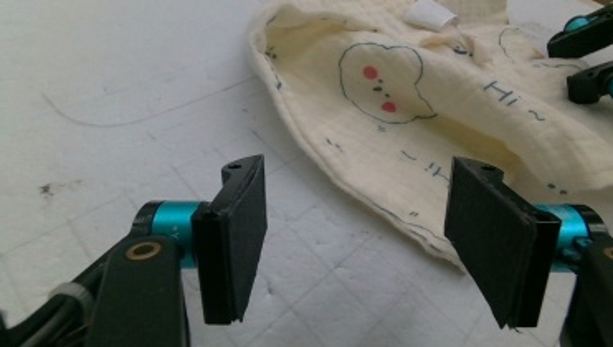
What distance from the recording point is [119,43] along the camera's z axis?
0.196 metres

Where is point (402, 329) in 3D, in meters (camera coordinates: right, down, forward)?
(0.033, 0.053, 0.121)

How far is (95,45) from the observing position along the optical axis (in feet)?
0.630

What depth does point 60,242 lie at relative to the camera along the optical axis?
0.123 metres

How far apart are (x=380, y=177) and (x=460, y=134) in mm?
53

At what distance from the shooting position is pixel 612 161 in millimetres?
150

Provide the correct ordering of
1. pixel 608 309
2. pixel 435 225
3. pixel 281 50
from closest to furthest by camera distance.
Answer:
1. pixel 608 309
2. pixel 435 225
3. pixel 281 50

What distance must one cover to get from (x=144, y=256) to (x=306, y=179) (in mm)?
96

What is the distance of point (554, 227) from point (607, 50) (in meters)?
0.338

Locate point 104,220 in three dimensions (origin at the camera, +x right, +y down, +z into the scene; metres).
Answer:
(-0.071, 0.017, 0.130)

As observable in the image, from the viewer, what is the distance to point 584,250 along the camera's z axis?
0.064 meters

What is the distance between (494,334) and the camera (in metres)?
0.124

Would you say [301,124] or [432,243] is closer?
[432,243]

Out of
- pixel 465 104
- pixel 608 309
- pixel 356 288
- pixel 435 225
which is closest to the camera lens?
pixel 608 309

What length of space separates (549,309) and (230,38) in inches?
8.20

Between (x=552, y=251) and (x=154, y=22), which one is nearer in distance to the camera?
(x=552, y=251)

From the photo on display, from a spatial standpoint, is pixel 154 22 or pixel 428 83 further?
pixel 154 22

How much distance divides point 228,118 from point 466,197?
118 mm

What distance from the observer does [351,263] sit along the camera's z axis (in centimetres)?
13.4

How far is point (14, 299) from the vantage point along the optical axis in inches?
4.35

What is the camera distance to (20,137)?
14.7 cm

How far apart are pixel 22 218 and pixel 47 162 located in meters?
0.025

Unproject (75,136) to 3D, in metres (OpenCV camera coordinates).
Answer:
(-0.096, -0.016, 0.152)
